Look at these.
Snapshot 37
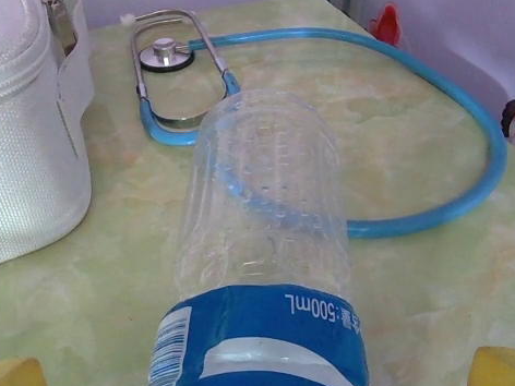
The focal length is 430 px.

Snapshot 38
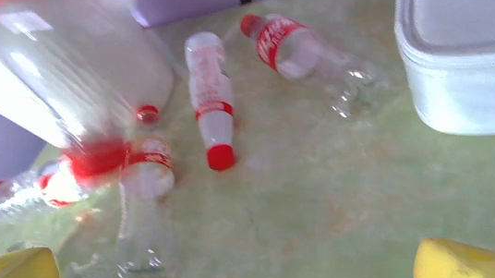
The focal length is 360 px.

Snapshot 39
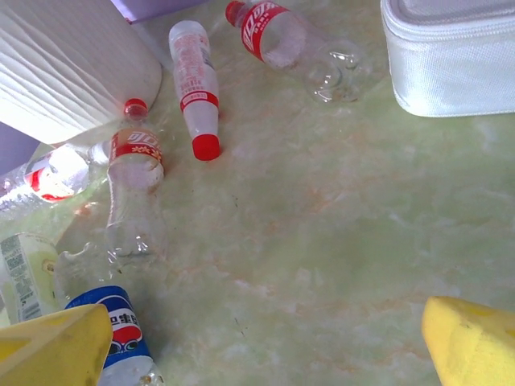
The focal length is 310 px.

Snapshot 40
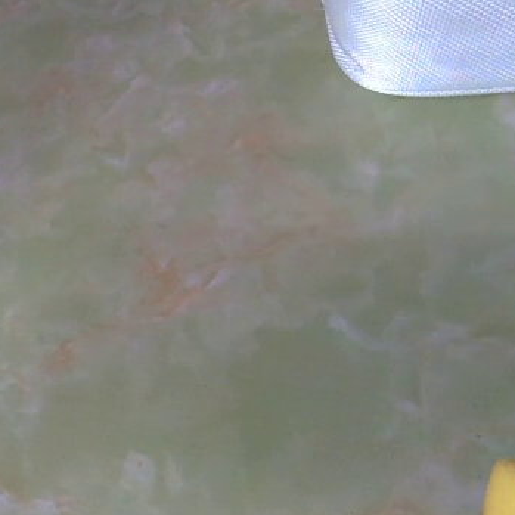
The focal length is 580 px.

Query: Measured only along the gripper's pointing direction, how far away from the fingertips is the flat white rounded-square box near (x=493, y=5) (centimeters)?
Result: About 12.8 centimetres.
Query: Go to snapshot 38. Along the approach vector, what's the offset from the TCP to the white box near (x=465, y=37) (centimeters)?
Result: Close to 17.7 centimetres.
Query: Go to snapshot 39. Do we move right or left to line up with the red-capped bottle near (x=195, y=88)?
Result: Left, that's it.
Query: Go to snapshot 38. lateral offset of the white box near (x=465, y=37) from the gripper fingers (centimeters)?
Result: For the white box near (x=465, y=37): 16.1 centimetres right.
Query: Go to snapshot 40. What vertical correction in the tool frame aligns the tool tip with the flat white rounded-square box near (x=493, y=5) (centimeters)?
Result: Offset is 7.3 centimetres up.
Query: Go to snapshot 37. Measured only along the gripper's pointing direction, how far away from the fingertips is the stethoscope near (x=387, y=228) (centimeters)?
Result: 11.6 centimetres ahead.
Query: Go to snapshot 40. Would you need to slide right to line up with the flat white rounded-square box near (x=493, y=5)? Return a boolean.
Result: True
